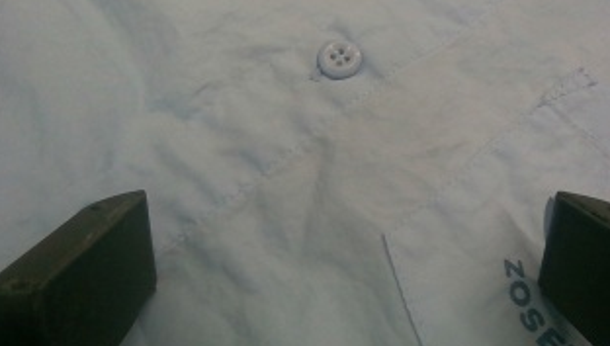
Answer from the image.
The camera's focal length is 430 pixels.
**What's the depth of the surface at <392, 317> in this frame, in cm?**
9.0

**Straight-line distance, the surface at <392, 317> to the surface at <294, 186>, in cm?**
3.9

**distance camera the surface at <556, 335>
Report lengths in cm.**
8.7

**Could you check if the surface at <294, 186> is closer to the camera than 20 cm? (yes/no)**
yes

